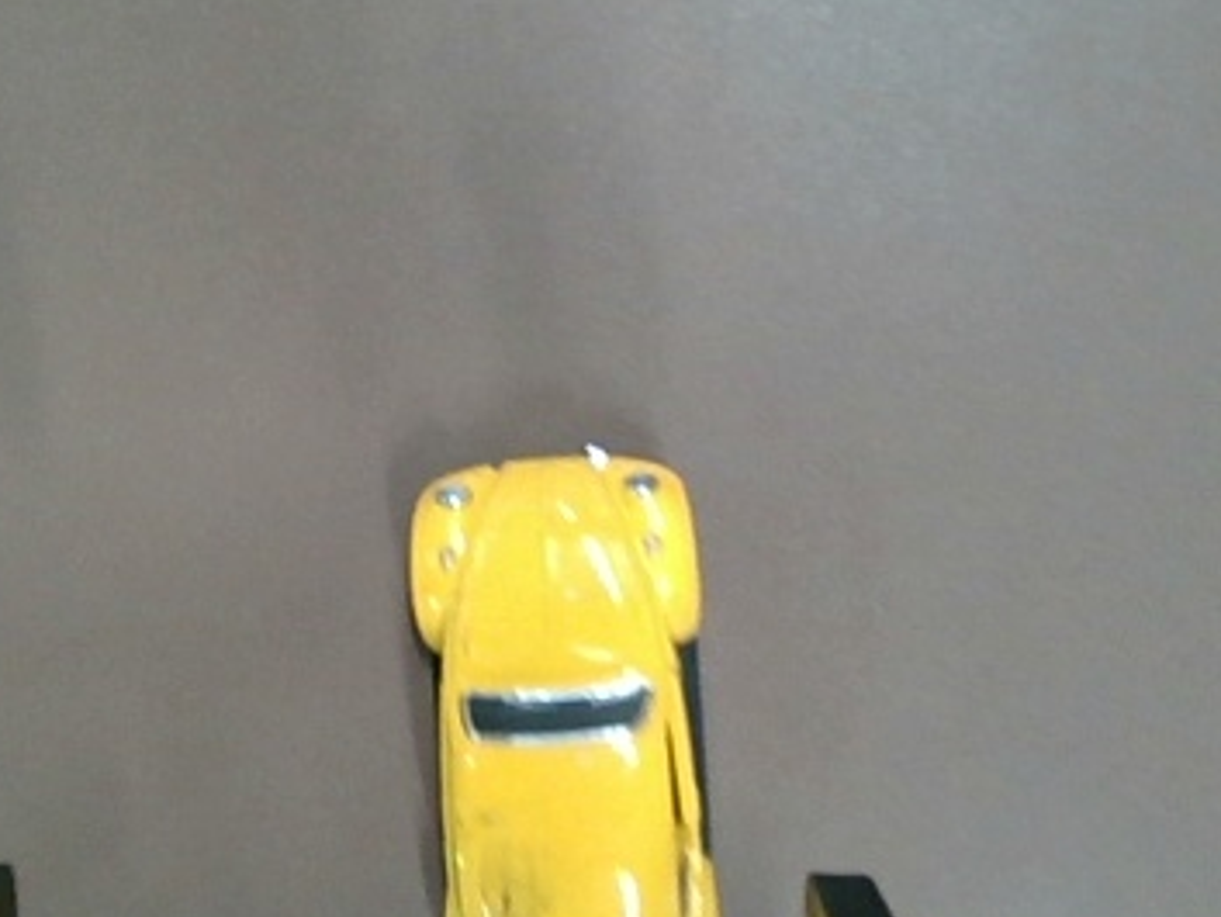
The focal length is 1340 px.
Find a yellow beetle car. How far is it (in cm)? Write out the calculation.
Location: (551, 565)
Edge pixels: (440, 791), (702, 766)
Span in pixels = sqrt((702 - 440)**2 + (791 - 766)**2) = 263 px
True span ~ 4.0 cm
Distance = focal length * true span / span in pixels = 1340 * 4.0 / 263 = 20.4 cm
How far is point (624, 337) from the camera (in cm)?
22.8
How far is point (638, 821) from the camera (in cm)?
19.8
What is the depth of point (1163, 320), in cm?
22.3
